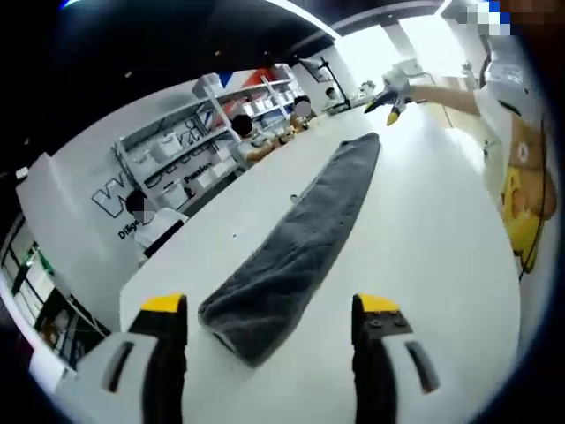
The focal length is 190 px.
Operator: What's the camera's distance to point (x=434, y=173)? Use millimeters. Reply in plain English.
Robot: Somewhere near 286 mm.
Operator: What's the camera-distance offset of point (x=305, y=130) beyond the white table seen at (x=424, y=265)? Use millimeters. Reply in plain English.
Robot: The gap is 1534 mm.
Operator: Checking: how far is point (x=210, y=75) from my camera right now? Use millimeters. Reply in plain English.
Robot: Its depth is about 2387 mm.
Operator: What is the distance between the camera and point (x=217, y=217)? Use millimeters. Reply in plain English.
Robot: It's about 760 mm away.
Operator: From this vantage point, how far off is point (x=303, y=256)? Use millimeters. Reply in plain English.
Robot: Around 257 mm.
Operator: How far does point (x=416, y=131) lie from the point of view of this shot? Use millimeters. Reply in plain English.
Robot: Its depth is about 494 mm.
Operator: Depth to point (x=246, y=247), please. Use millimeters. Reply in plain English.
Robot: Somewhere near 436 mm.
